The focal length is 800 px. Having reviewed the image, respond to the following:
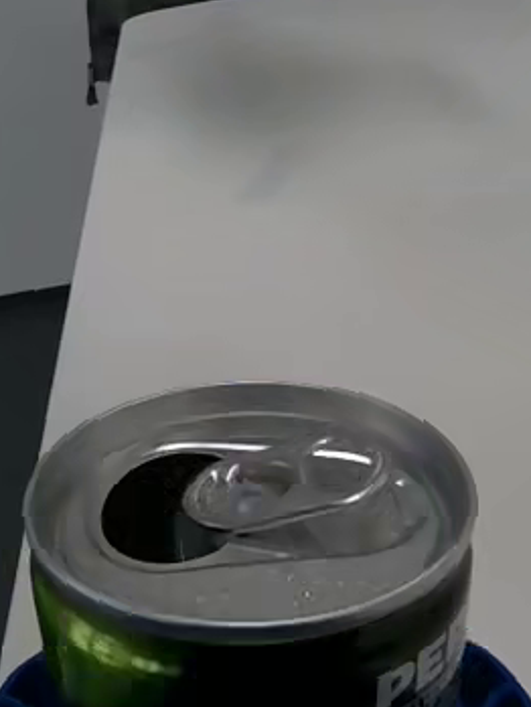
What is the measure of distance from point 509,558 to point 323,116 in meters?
0.364

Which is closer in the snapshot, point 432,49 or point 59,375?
point 59,375

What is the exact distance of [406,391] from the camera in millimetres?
269

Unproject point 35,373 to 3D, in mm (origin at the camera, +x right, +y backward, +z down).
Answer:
(-482, -1662, 43)

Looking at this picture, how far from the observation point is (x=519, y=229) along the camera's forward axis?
0.359 metres

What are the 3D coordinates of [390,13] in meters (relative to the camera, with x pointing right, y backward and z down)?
(0.110, -0.718, -0.300)

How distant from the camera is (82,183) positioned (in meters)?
1.762

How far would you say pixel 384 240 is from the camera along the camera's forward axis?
1.189 ft

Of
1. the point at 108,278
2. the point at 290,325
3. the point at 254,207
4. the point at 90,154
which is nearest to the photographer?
the point at 290,325

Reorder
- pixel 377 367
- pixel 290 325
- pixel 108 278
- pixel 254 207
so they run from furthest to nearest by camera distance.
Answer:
pixel 254 207 → pixel 108 278 → pixel 290 325 → pixel 377 367

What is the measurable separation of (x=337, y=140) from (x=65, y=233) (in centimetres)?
144.1

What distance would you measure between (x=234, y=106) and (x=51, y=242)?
136.8cm

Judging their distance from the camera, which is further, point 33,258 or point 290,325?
point 33,258

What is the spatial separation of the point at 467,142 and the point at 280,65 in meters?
0.219

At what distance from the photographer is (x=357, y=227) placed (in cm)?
37.5

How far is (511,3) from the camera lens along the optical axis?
2.272 feet

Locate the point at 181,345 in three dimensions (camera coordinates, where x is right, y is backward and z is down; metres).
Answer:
(-0.032, -0.300, -0.003)

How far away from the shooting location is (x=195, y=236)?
1.247 feet

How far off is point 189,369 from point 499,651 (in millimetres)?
146

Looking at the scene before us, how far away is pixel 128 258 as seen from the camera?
1.192ft

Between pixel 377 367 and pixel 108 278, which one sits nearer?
pixel 377 367

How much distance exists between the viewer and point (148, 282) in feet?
1.127

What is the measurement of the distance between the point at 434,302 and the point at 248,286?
0.077 meters
